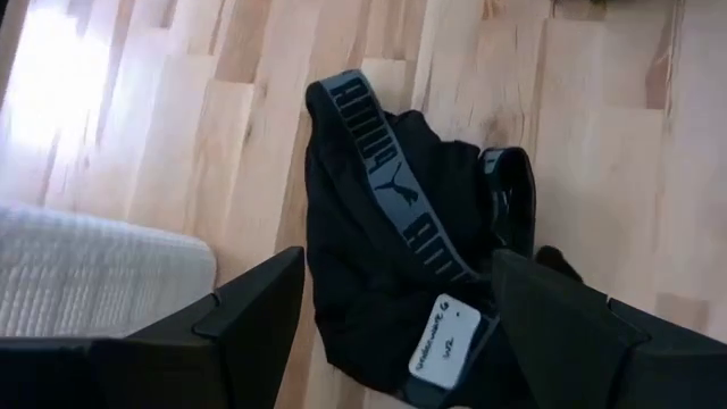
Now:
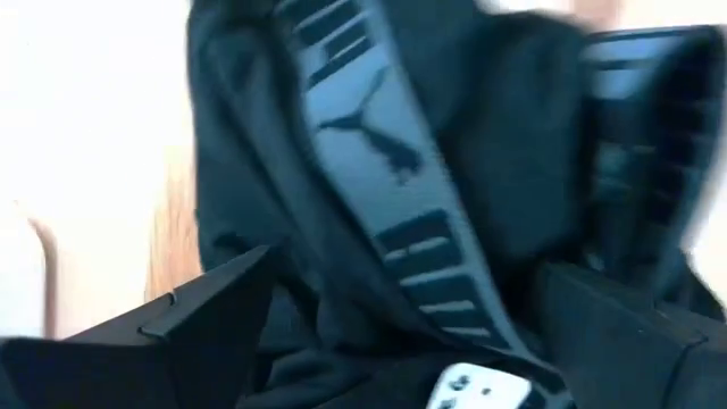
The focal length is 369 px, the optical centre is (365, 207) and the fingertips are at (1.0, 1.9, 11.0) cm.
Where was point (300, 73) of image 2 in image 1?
[365, 168]
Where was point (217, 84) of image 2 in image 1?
[327, 175]
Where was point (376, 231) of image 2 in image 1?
[402, 230]
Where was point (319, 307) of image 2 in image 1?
[372, 276]
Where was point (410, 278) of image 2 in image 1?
[419, 249]
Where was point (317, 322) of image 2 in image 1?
[370, 283]
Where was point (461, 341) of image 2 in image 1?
[443, 277]
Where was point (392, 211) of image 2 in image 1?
[408, 219]
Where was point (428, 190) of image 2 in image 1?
[421, 206]
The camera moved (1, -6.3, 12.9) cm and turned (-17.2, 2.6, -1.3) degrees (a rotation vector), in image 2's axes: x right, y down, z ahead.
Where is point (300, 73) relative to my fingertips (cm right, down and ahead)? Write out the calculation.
Same point in image 1: (365, 168)
Lens distortion: small
Corrected for the turn = (365, 168) rotated by (17.2, -2.6, 1.3) degrees = (350, 48)
Disparity in x = 350 - 300 = 50 px
Pixels from centre = 350 - 365 = -15 px
Depth = (focal length * move right - pixels from centre * move ahead) / disparity = (369 * 1 - (-15) * 12.9) / 50 = (369 - (-193.5)) / 50 = 562.5 / 50 = 11.2 cm
Right of the camera = (x - centre x) * depth / focal length = (300 - 365) * 11.2 / 369 = -2.0 cm
Down from the camera = (y - centre y) * depth / focal length = (73 - 207) * 11.2 / 369 = -4.1 cm
Offset = (right, down, depth) - fingertips = (-2.0, -4.1, 11.2) - (1.0, 1.9, 11.0) = (-3.0, -6.0, 0.2) cm
If I closed now, would that point be between the fingertips? no
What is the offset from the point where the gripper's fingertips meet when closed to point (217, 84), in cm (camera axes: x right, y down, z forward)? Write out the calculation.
Same point in image 1: (327, 175)
Lens distortion: small
Corrected for the turn = (327, 175) rotated by (17.2, -2.6, 1.3) degrees = (308, 55)
Disparity in x = 308 - 217 = 91 px
Pixels from centre = 308 - 365 = -57 px
Depth = (focal length * move right - pixels from centre * move ahead) / disparity = (369 * 1 - (-57) * 12.9) / 91 = (369 - (-735.3)) / 91 = 1104.3 / 91 = 12.1 cm
Right of the camera = (x - centre x) * depth / focal length = (217 - 365) * 12.1 / 369 = -4.9 cm
Down from the camera = (y - centre y) * depth / focal length = (84 - 207) * 12.1 / 369 = -4.0 cm
Offset = (right, down, depth) - fingertips = (-4.9, -4.0, 12.1) - (1.0, 1.9, 11.0) = (-5.9, -5.9, 1.1) cm
If I closed now, would that point be between the fingertips? no
